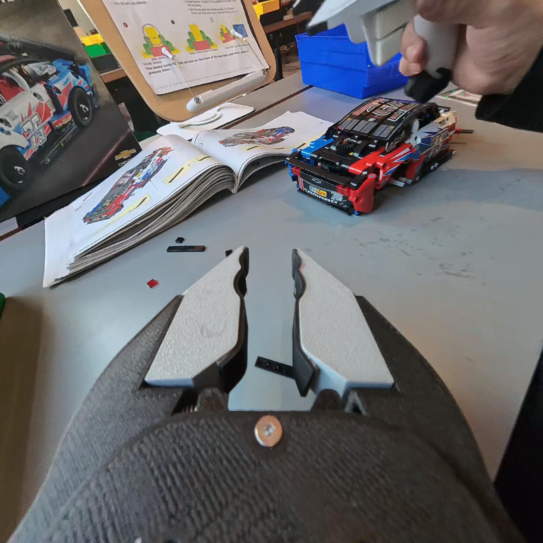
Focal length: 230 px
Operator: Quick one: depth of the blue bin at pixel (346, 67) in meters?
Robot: 0.501
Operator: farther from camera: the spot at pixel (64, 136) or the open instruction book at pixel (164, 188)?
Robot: spot at pixel (64, 136)
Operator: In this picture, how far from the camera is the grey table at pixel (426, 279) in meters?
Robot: 0.200
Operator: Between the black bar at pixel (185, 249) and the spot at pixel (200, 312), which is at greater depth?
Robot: black bar at pixel (185, 249)
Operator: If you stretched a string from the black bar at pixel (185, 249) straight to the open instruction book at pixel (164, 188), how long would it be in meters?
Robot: 0.098
